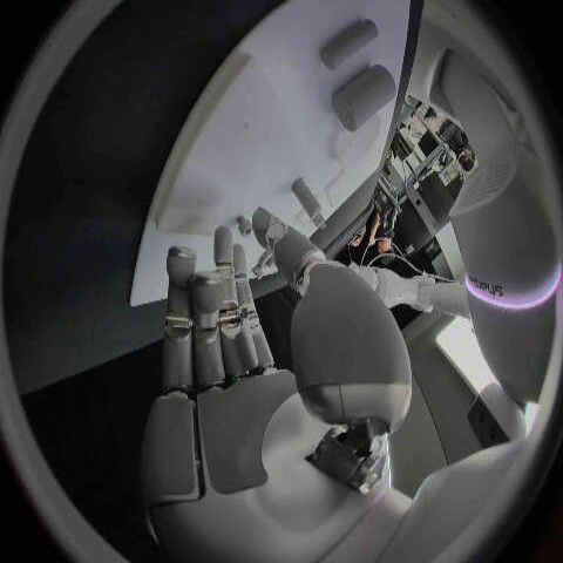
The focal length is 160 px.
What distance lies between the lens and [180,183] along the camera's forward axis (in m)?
0.082

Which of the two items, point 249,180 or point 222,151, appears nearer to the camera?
point 222,151

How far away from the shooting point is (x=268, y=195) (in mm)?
158

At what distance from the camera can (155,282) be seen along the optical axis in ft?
0.482

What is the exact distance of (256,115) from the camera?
3.16 inches

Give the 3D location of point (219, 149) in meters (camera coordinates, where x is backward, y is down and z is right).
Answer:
(-0.084, -0.066, -0.036)

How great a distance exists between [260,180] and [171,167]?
7.8 cm

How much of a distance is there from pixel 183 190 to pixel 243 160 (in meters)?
0.046

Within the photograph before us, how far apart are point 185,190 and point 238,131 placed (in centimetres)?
4.6

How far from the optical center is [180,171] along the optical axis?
0.076 m

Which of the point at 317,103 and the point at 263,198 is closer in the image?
the point at 317,103

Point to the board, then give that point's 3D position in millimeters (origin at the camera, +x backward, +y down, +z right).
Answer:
(258, 154), at (-108, -78, -14)

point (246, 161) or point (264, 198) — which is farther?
point (264, 198)

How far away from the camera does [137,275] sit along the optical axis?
120 millimetres

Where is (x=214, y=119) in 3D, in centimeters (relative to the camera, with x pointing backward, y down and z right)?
(-6.6, -7.0, -3.4)

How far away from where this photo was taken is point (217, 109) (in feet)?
0.205

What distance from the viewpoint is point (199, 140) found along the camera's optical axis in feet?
0.230

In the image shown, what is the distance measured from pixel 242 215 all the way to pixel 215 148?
0.076 metres
